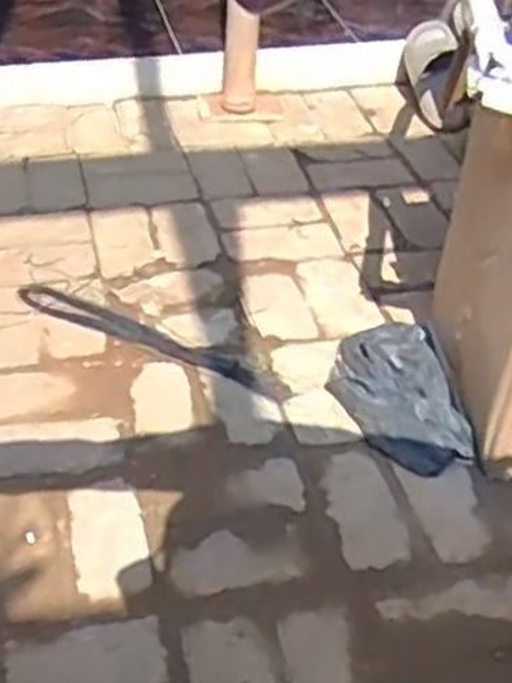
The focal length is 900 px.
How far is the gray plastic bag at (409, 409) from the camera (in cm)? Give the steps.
Edges: (364, 330), (431, 476)
Physical size ≈ 22.8 cm
Apparent size = sqrt((431 - 364)^2 + (476 - 330)^2) = 161 px
Depth = focal length * physical size / apparent size = 900 * 22.8 / 161 = 127.5 cm
